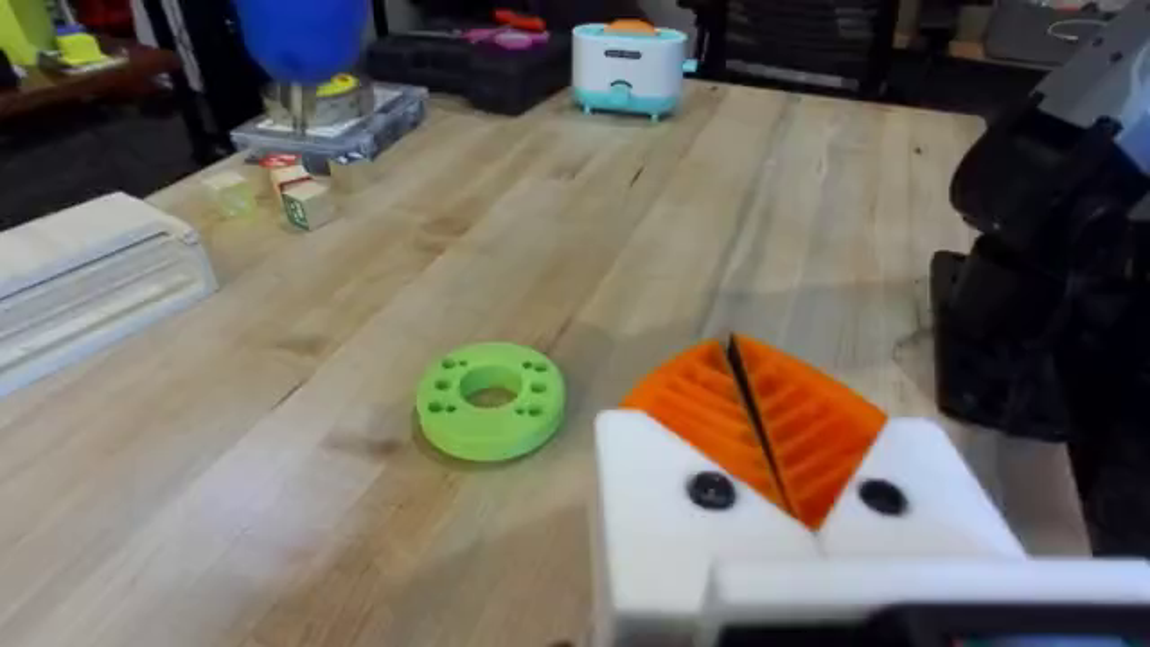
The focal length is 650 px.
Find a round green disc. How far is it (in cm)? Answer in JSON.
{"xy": [489, 394], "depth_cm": 40.6}
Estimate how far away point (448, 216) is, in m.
0.60
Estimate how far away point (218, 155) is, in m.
2.57
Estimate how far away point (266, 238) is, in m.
0.56
